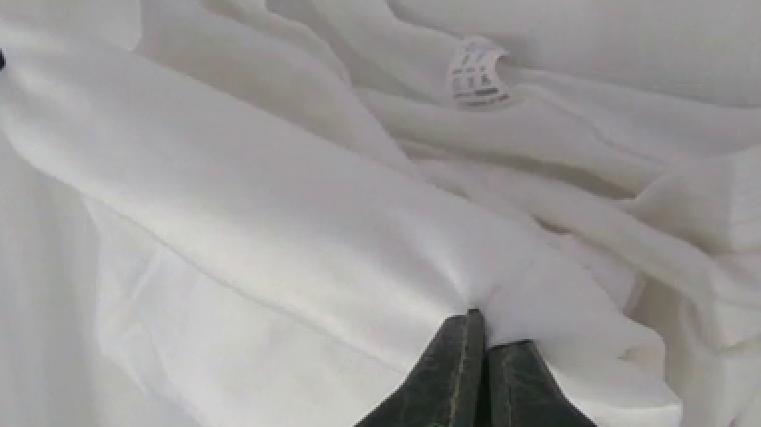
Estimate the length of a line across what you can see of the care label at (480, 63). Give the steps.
True size ≈ 1.9 cm
Endpoints: (480, 38), (480, 108)
Size in pixels = 108 - 38 = 70 px
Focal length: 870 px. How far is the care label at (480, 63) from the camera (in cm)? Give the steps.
Depth = focal length * true size / size in pixels = 870 * 1.9 / 70 = 23.6 cm
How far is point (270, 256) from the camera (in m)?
0.189
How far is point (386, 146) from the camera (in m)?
0.241
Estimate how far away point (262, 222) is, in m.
0.192
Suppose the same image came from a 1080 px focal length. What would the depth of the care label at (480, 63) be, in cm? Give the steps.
Depth = focal length * true size / size in pixels = 1080 * 1.9 / 70 = 29.3 cm
